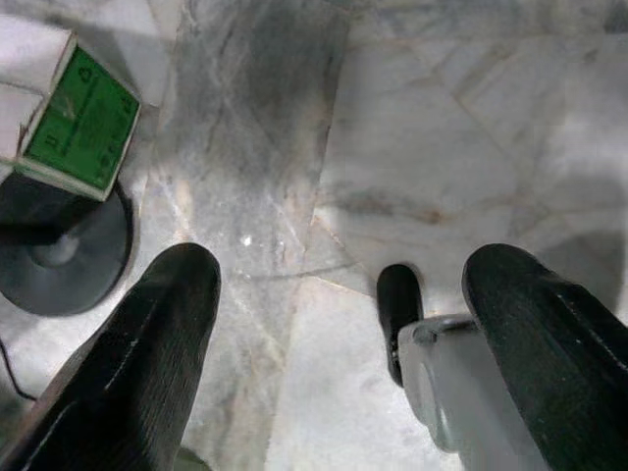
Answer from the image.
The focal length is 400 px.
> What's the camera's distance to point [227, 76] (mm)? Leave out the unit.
693
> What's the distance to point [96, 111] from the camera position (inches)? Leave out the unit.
24.4
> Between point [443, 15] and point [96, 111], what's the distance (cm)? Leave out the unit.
57.5
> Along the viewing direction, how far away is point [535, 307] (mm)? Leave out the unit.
74
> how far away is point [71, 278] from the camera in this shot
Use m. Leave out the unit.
0.707
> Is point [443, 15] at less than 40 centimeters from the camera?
No.
